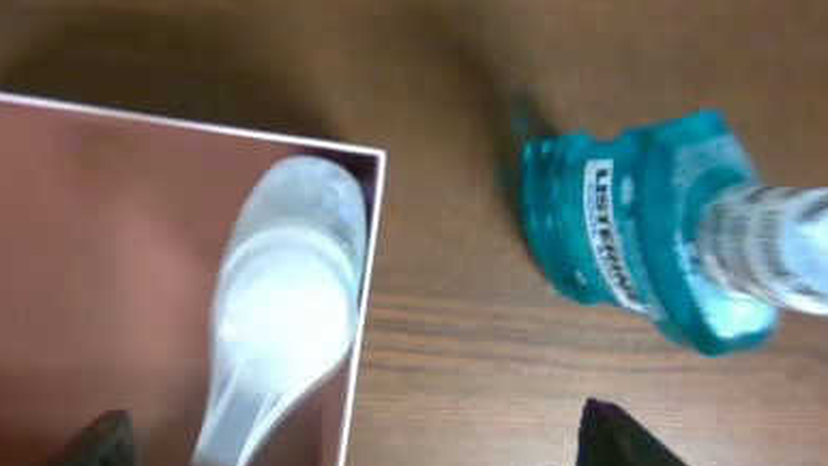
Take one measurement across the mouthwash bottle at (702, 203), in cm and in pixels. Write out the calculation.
Real size ≈ 7.4 cm
Edge pixels: (688, 116), (728, 354)
Apparent size = √((728 - 688)² + (354 - 116)²) = 241 px
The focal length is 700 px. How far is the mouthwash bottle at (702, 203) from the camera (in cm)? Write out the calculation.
Distance = focal length · real size / apparent size = 700 · 7.4 / 241 = 21.5 cm
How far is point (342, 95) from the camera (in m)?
0.336
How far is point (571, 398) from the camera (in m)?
0.344
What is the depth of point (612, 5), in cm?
34.2
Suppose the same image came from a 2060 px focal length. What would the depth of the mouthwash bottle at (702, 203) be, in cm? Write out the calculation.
Distance = focal length · real size / apparent size = 2060 · 7.4 / 241 = 63.3 cm
